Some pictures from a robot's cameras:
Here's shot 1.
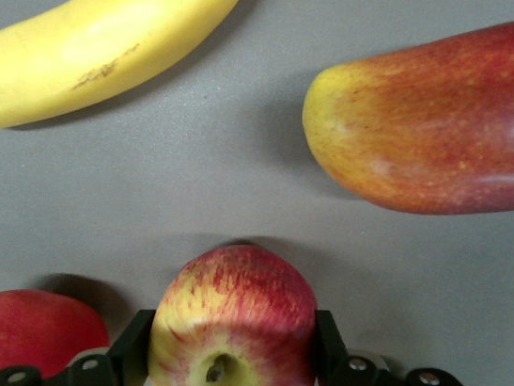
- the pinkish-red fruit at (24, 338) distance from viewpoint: 150 millimeters
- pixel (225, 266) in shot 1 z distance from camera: 141 millimeters
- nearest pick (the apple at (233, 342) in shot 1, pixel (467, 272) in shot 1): The apple at (233, 342) in shot 1
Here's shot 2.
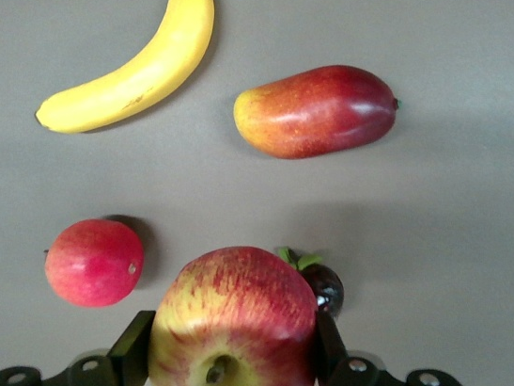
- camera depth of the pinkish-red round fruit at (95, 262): 289 millimeters
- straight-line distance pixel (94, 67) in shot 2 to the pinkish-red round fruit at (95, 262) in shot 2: 173 millimeters
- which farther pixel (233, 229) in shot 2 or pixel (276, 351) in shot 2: Pixel (233, 229) in shot 2
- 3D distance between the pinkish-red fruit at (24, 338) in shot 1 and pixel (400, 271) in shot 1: 173 millimeters
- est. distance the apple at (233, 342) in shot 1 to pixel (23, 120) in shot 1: 131 millimeters
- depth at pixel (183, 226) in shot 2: 345 millimeters
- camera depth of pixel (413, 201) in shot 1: 127 millimeters
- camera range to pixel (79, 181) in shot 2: 350 millimeters
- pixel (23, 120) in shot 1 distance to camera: 160 millimeters
